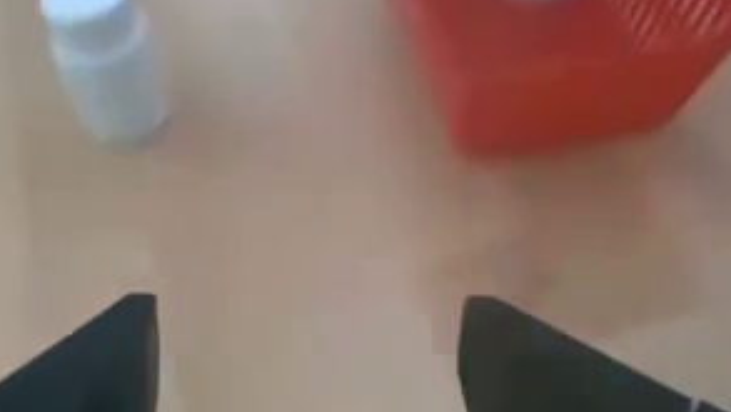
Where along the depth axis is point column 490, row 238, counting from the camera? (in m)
0.310 m

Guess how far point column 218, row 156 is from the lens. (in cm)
33.6 cm

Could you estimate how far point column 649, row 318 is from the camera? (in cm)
28.9 cm

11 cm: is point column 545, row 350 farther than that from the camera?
no

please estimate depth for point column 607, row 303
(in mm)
293 mm

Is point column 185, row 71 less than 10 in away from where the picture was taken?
no

